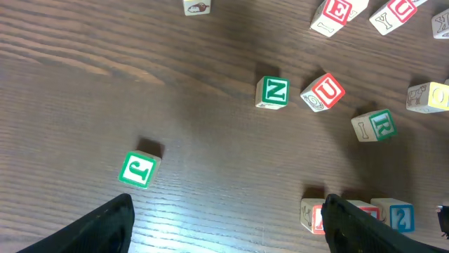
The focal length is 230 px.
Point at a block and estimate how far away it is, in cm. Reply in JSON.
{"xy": [323, 93], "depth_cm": 25.0}
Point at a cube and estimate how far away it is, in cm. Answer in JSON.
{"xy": [141, 164], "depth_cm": 22.3}
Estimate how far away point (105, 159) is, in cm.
24.8
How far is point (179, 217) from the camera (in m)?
0.253
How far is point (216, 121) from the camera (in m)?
0.265
